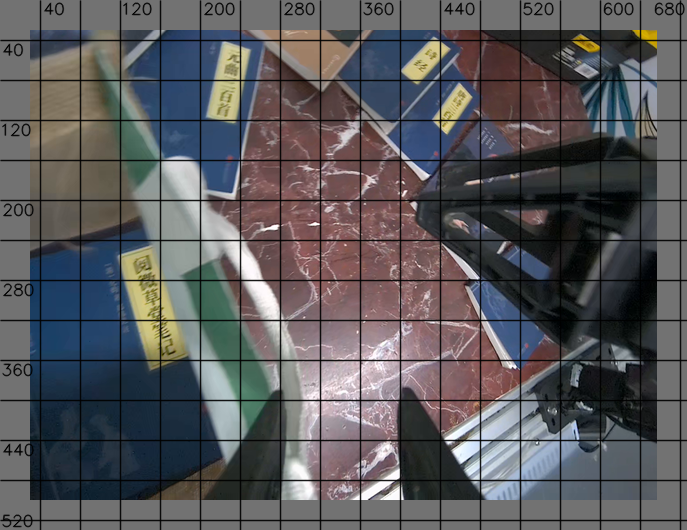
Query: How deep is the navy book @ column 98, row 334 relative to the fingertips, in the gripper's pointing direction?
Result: The navy book @ column 98, row 334: 11.6 centimetres.
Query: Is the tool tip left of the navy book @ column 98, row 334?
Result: no
